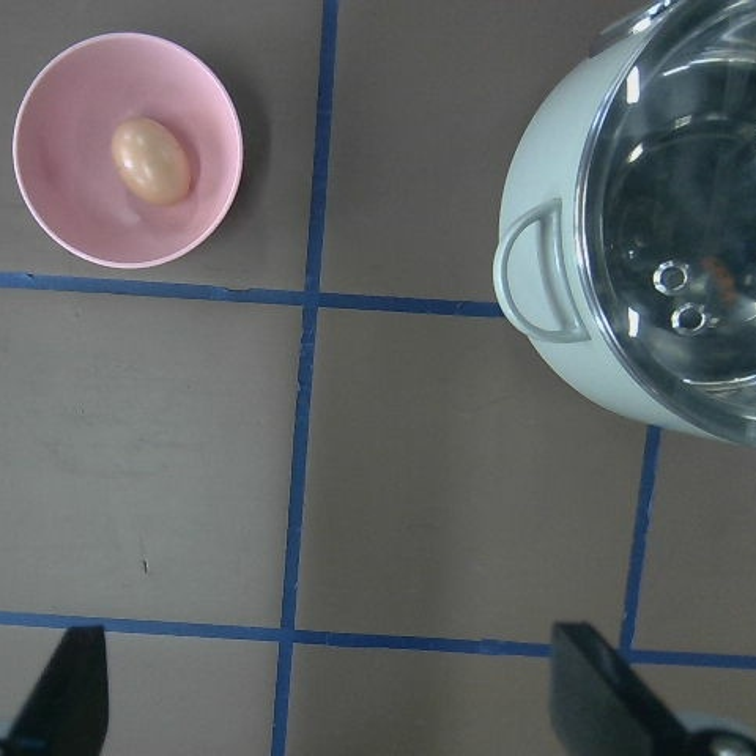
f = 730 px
Q: The pot at x=563, y=207 would fall on which page of a book spread, left or right, if the image is printed as-is?
A) right
B) left
A: A
Q: If the gripper pulled the egg at x=150, y=158 sideways toward itself, which way would the egg at x=150, y=158 slide, left or right, from the camera's view?
A) left
B) right
A: B
Q: If the frame stays fixed, which way must the picture move to put the egg at x=150, y=158 in the centre, left or right?
A) left
B) right
A: B
